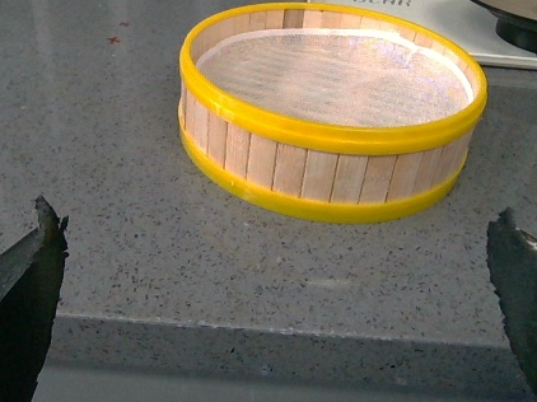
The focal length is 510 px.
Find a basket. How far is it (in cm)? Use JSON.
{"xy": [298, 166], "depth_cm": 29.6}
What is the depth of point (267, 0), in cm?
67.7
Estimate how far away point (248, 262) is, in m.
0.283
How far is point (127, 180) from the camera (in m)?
0.340
